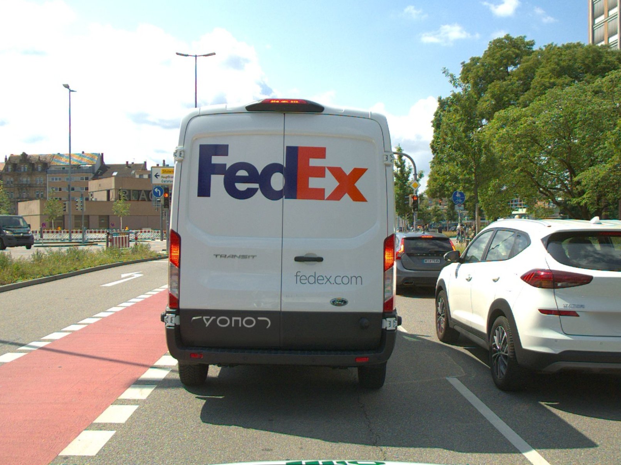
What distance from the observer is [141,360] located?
712 centimetres

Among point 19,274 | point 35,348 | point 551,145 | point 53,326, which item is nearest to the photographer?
point 35,348

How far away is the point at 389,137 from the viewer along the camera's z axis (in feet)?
17.3

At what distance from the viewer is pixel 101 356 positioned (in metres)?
7.36

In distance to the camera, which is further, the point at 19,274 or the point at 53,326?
the point at 19,274

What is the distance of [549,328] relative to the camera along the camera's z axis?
18.2 ft

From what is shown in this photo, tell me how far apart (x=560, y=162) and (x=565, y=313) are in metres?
32.8

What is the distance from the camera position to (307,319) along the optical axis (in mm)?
5042

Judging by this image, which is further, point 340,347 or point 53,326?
point 53,326

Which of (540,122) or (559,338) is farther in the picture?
(540,122)

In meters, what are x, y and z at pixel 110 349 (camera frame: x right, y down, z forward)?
(-2.50, 1.40, 7.83)

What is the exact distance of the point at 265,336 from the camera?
5052 millimetres

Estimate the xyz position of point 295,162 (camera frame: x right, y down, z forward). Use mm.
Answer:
(-124, -546, 5158)

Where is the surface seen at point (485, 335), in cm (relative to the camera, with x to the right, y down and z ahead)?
(197, 111, 710)

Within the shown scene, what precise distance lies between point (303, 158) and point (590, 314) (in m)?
2.78

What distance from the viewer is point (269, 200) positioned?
205 inches

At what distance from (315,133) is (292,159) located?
288 millimetres

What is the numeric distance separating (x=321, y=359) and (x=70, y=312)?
733 centimetres

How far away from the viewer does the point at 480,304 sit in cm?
716

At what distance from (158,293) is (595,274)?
10.7 m

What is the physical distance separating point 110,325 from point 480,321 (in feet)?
18.2

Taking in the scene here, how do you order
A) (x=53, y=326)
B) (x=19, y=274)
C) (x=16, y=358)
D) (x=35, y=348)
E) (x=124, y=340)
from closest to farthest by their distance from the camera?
(x=16, y=358), (x=35, y=348), (x=124, y=340), (x=53, y=326), (x=19, y=274)

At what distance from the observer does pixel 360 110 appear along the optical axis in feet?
17.5
